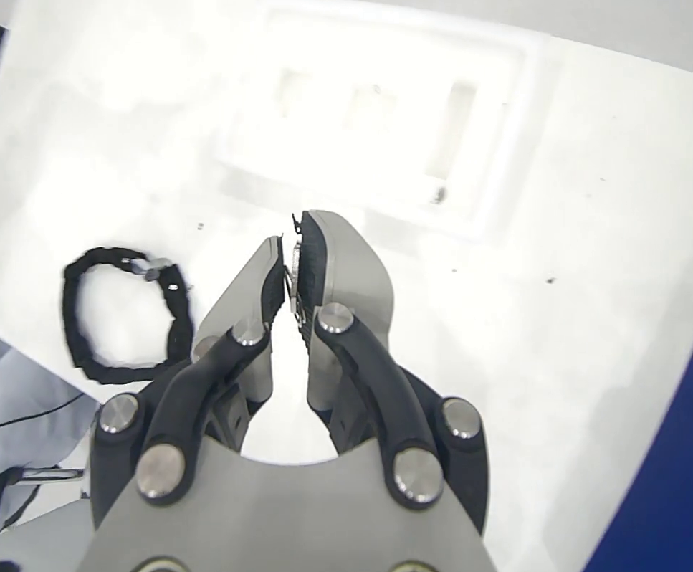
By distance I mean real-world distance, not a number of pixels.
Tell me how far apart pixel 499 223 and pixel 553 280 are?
7.8cm

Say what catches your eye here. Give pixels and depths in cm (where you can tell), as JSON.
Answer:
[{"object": "foam tray", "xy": [385, 108], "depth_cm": 33.7}, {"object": "chain lock", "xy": [120, 317]}]

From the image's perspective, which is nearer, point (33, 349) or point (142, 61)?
point (142, 61)

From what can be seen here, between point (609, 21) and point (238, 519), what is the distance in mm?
1226

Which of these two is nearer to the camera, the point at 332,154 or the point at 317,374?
the point at 317,374

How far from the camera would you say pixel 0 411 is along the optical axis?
0.560 m

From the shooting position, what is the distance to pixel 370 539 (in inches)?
2.27

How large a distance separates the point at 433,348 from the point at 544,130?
254mm

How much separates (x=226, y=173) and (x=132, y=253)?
165mm

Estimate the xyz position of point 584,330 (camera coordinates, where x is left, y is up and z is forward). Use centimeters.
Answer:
(-23.6, -4.5, 37.0)

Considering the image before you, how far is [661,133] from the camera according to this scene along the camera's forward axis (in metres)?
0.334

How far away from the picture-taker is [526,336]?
1.243 ft

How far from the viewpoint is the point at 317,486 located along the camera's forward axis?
0.207 ft

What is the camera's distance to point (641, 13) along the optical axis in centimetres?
78.2

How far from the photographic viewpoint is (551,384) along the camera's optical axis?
1.251ft

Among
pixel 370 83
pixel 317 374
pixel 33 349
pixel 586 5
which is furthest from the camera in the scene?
pixel 586 5

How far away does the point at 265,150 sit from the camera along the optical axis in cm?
35.3

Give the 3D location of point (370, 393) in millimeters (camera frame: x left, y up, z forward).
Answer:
(-4, -23, 78)
